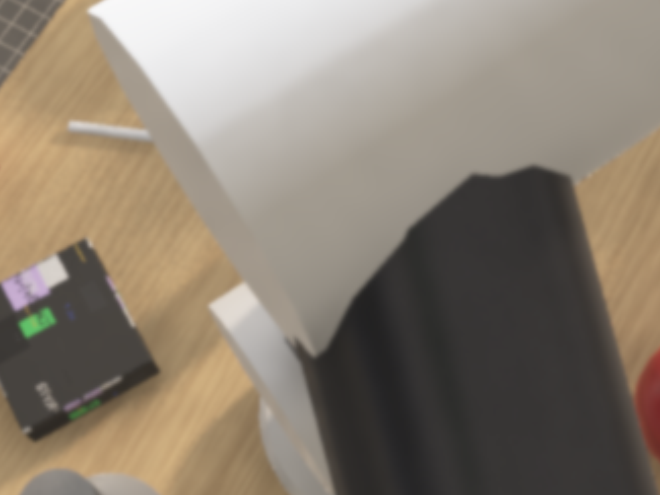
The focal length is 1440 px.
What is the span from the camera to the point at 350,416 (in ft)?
1.062

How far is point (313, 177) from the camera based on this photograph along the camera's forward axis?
29.7 cm

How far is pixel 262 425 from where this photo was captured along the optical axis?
0.771m

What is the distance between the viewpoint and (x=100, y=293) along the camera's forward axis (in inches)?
31.72

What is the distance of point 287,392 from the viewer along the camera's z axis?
0.580 metres

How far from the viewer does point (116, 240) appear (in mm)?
845
